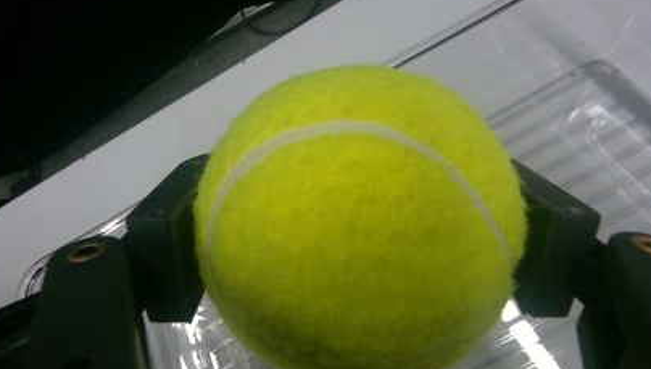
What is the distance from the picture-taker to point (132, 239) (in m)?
0.070

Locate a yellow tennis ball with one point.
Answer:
[358, 215]

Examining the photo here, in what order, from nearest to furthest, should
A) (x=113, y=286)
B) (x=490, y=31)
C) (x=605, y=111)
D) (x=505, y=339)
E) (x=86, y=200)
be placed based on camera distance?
(x=113, y=286)
(x=505, y=339)
(x=605, y=111)
(x=490, y=31)
(x=86, y=200)

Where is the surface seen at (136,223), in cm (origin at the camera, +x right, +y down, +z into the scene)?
(-3.8, 0.8, 6.9)

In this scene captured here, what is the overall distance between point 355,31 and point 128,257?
20.0 centimetres

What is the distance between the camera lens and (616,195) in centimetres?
15.1

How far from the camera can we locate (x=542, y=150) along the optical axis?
0.165 meters

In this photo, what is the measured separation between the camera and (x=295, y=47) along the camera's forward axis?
230 millimetres

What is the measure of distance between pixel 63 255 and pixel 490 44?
0.214m

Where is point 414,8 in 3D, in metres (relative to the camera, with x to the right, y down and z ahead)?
(0.056, -0.110, 0.218)

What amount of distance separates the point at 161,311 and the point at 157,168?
0.549 feet

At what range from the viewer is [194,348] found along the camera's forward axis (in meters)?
0.170

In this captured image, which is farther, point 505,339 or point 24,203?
point 24,203

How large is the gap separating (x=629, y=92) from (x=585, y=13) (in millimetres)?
53

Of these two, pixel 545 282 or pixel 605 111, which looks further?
pixel 605 111

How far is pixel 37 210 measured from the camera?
0.231 meters

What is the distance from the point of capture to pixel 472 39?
0.200 metres

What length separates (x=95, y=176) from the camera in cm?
23.0
